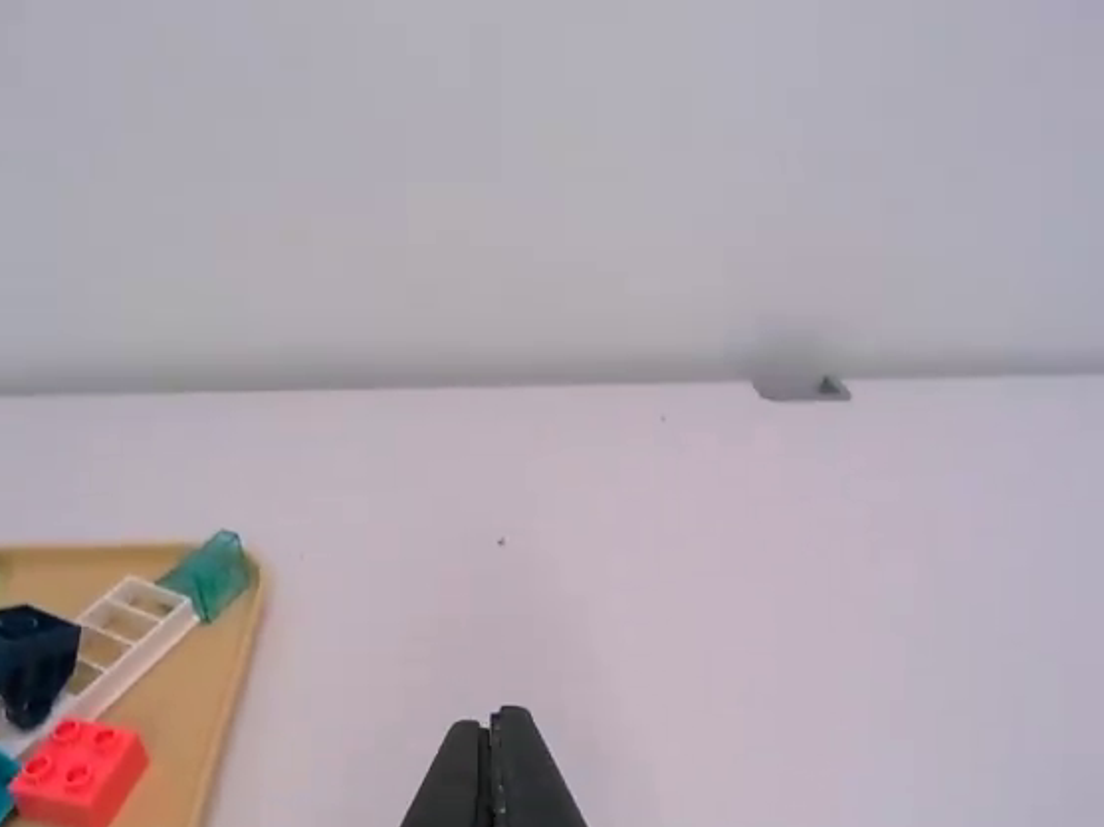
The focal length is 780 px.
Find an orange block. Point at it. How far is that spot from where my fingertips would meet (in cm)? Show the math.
Where the fingertips would meet: at (490, 756), depth ≈ 9.5 cm
Orange block: at (76, 784), depth ≈ 27.0 cm
Forward = object depth - fingertip depth = 27.0 - 9.5 = 17.5 cm
Right of the fingertips ≈ -14.5 cm
Down from the fingertips ≈ 7.4 cm
Distance = √(forward² + right² + down²) = √(17.5² + (-14.5)² + 7.4²) = 23.9 cm
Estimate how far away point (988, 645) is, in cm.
35.4
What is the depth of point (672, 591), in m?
0.385
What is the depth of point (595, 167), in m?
0.508
